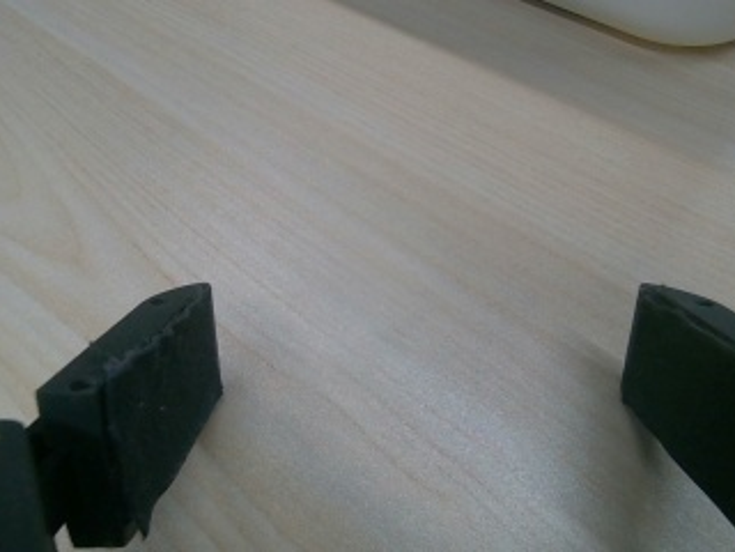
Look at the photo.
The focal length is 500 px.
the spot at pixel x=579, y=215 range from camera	4.9 inches
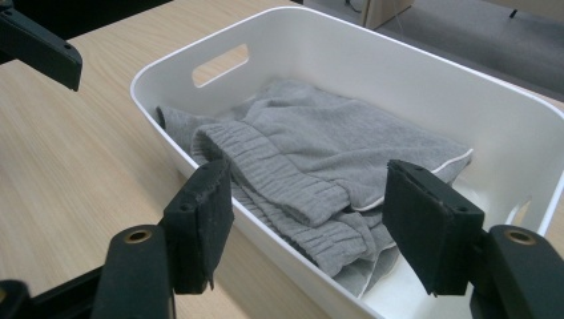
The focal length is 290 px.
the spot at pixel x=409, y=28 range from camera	74.7 inches
